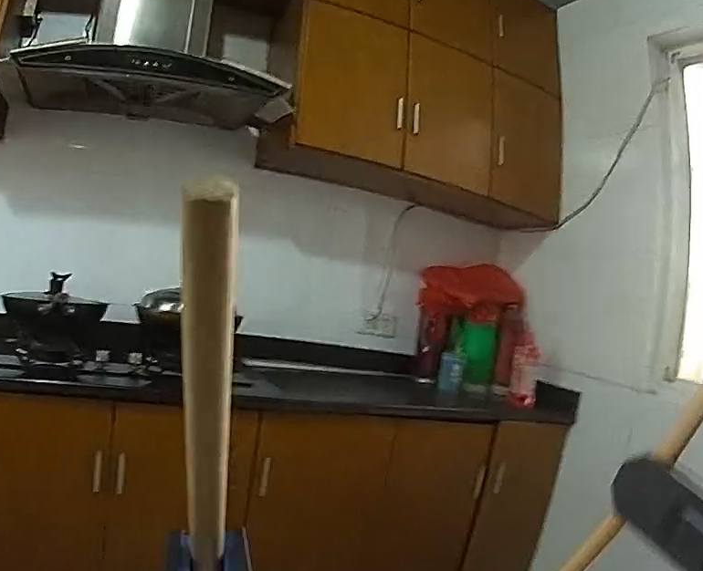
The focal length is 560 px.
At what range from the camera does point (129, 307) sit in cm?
175.4

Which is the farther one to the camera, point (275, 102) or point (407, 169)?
point (407, 169)

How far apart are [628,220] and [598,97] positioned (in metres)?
0.513

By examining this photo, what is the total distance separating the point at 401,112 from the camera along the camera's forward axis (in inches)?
70.64

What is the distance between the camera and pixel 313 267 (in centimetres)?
204.8

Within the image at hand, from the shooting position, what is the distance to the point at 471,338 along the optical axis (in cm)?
209.2

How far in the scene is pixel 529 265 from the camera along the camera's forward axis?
225.3cm

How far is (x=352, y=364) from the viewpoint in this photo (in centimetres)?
209.4

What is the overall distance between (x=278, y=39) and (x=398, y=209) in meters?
0.786

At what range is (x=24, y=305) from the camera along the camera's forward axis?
1.282 m

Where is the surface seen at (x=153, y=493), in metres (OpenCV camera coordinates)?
(-0.483, 0.514, 1.257)

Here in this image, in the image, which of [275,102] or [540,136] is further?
[540,136]

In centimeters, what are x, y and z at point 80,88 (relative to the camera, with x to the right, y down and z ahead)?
(-75.8, -63.6, 148.3)

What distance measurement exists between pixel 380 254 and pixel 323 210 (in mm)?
280

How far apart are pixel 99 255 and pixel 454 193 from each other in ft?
4.053

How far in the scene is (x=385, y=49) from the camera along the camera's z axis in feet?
5.822
